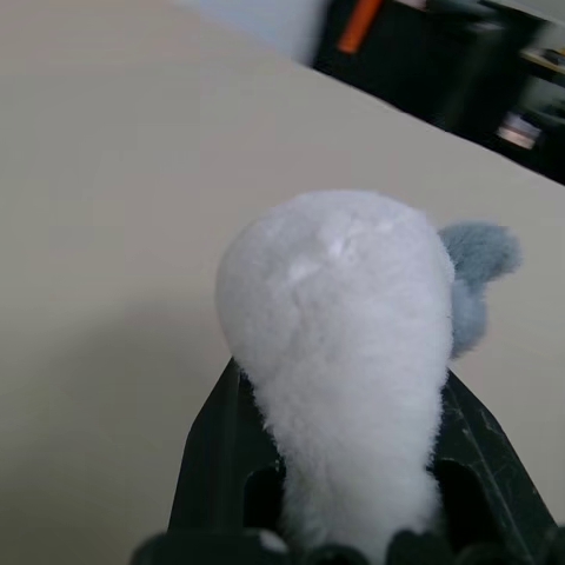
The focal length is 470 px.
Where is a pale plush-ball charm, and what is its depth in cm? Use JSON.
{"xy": [341, 307], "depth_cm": 6.3}
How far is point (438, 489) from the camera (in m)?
0.061
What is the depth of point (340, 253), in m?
0.068
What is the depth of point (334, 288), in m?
0.065
